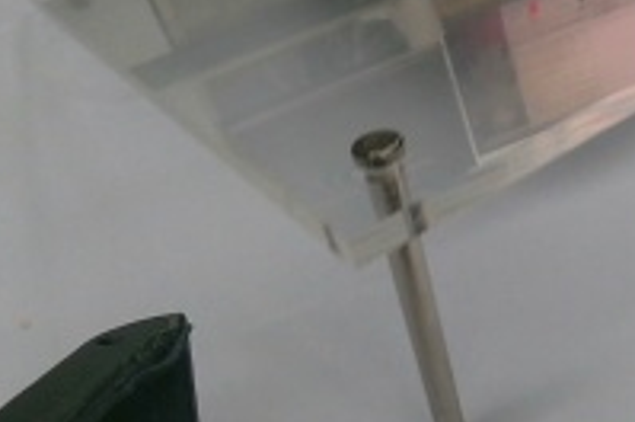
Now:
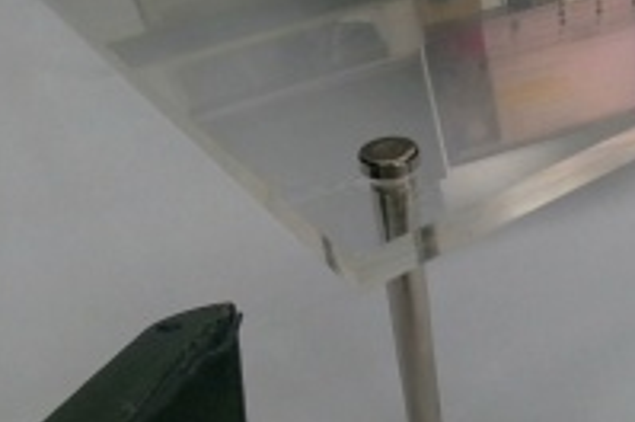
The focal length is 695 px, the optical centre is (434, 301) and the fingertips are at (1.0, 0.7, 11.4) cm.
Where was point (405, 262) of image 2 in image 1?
[398, 238]
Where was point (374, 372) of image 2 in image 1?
[392, 349]
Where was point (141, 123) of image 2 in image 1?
[171, 140]
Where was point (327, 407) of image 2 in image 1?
[349, 384]
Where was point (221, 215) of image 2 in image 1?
[249, 219]
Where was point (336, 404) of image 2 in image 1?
[358, 381]
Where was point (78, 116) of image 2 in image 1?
[113, 139]
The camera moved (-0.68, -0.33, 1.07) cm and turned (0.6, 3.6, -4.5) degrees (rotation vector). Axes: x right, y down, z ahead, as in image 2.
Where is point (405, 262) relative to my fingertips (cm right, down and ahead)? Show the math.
Match in image 1: (398, 238)
Lens distortion: small
Without the rotation = (398, 238) rotated by (-0.6, -3.6, 4.5) degrees = (359, 241)
Shift in x = 359 − 405 = -46 px
Pixels from centre = 359 − 434 = -75 px
Depth = (focal length × move right − pixels from centre × move ahead) / shift = (695 × (-0.68) − (-75) × 1.07) / (-46) = (-472.6 − (-80.25)) / (-46) = -392.35 / (-46) = 8.5 cm
Right of the camera = (x − centre x) × depth / focal length = (405 − 434) × 8.5 / 695 = -0.4 cm
Down from the camera = (y − centre y) × depth / focal length = (262 − 301) × 8.5 / 695 = -0.5 cm
Offset = (right, down, depth) − fingertips = (-0.4, -0.5, 8.5) − (1.0, 0.7, 11.4) = (-1.4, -1.2, -2.9) cm
Would closing now pinch that exact spot? no
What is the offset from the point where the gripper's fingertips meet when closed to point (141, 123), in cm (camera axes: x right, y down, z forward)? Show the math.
Match in image 1: (171, 140)
Lens distortion: small
Without the rotation = (171, 140) rotated by (-0.6, -3.6, 4.5) degrees = (134, 121)
Shift in x = 134 − 141 = -7 px, too small to triangulate
Depth by eye ≈ 19.9 cm
Right of the camera = (x − centre x) × depth / focal length = (141 − 434) × 19.9 / 695 = -8.4 cm
Down from the camera = (y − centre y) × depth / focal length = (123 − 301) × 19.9 / 695 = -5.1 cm
Offset = (right, down, depth) − fingertips = (-8.4, -5.1, 19.9) − (1.0, 0.7, 11.4) = (-9.4, -5.8, 8.5) cm
Would closing now pinch that exact spot? no
